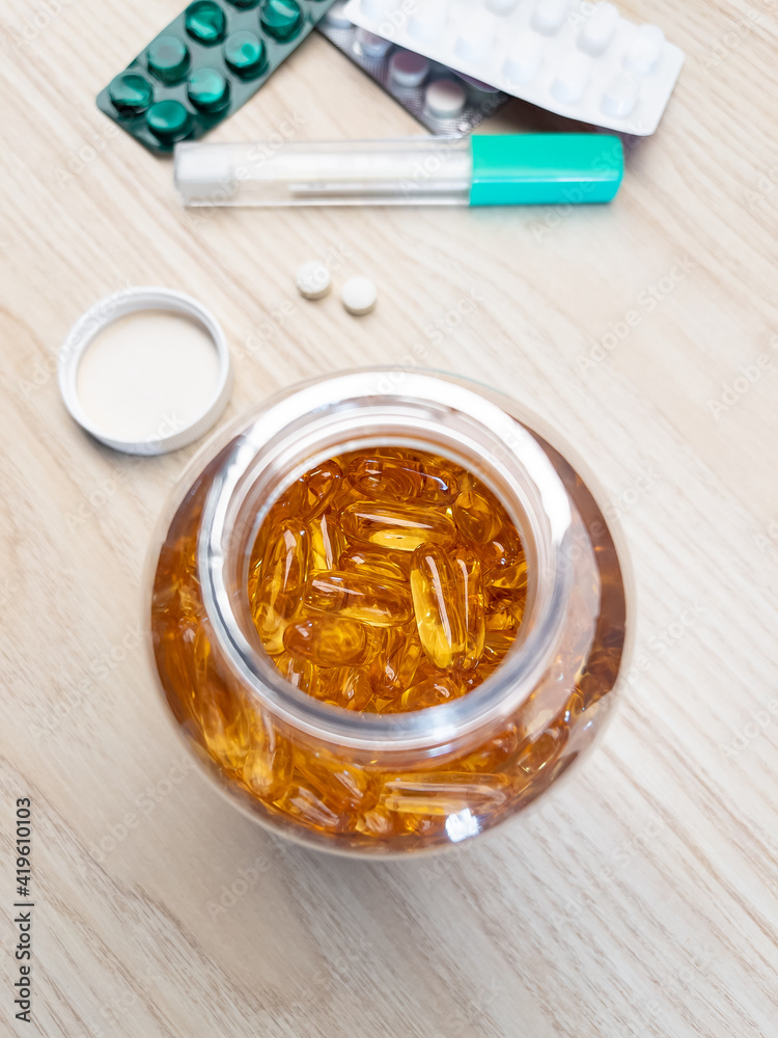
The additional distance from the camera to the white plastic lid seen at column 170, row 422, beyond the open glass jar seen at column 366, row 747, is 10.2 cm.
Relative to the camera, the green thermometer cap sits at a depth of 39.7 cm.
The segment joining the green thermometer cap seen at column 546, row 168 and the white plastic lid seen at column 170, row 422 has a length of 13.9 cm.
For the transparent thermometer tube seen at column 405, row 171 versus point column 440, row 797, closer to the camera is point column 440, row 797.
The distance between the lens and point column 211, row 114 is 40.4 cm.
